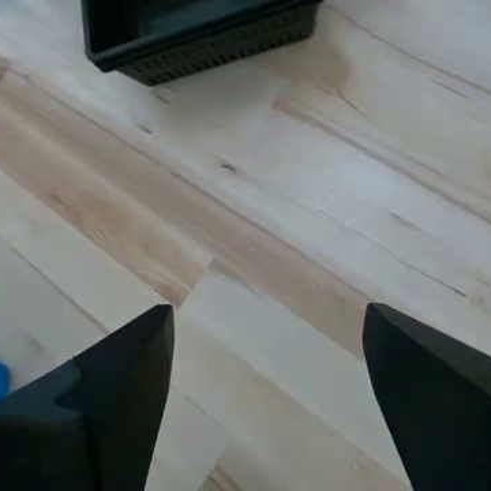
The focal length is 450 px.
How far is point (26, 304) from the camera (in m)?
0.35
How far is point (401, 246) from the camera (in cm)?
27.6
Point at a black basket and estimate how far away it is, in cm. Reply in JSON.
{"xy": [160, 40], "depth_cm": 28.8}
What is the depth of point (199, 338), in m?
0.30
